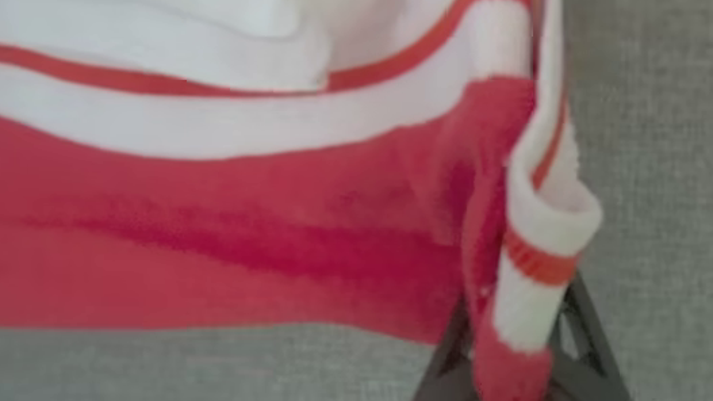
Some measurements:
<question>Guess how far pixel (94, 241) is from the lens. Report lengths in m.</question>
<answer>0.183 meters</answer>
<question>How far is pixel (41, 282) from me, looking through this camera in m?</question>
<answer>0.190 meters</answer>
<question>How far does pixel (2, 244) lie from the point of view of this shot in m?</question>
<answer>0.189 meters</answer>
